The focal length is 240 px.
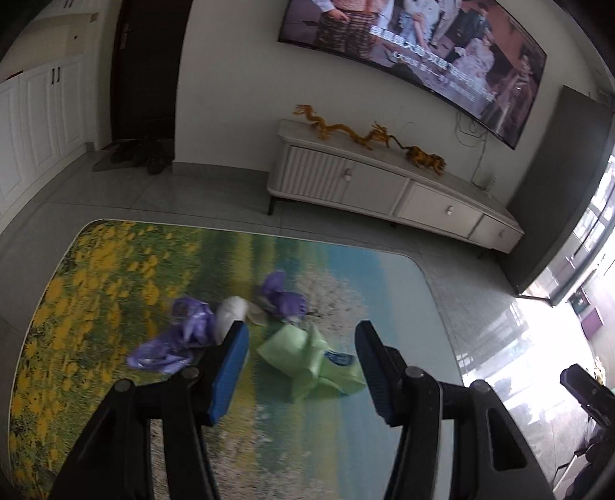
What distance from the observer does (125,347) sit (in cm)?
17.8

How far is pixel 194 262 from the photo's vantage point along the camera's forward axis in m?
0.280

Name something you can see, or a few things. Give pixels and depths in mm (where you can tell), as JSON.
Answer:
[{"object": "long white TV cabinet", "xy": [384, 190], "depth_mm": 1090}, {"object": "dark door", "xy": [148, 68]}, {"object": "table", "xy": [108, 391]}, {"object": "crumpled green packet", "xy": [309, 359], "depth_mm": 193}]

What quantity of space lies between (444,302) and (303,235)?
0.768m

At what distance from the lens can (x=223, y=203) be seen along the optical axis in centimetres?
115.1

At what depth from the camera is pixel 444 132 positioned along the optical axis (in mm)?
1131

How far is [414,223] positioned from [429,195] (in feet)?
0.614

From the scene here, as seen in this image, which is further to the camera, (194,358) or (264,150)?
(264,150)

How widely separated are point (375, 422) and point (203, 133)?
137.3cm

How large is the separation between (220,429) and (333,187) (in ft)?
3.376

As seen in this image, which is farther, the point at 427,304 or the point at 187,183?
the point at 187,183

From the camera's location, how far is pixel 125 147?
125.4 cm

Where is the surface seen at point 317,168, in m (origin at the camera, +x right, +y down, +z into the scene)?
(0.046, -0.350, 1.000)

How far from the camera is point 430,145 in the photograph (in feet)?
3.905

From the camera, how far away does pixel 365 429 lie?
0.184 m

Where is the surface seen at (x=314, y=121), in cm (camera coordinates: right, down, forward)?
(3.3, -59.5, 100.8)

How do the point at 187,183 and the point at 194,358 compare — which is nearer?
the point at 194,358

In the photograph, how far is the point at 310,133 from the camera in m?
0.996
